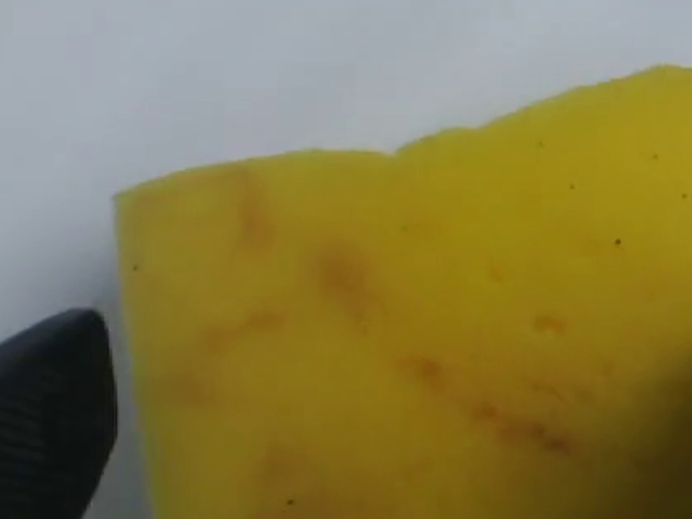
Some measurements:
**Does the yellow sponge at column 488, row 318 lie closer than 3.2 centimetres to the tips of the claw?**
yes

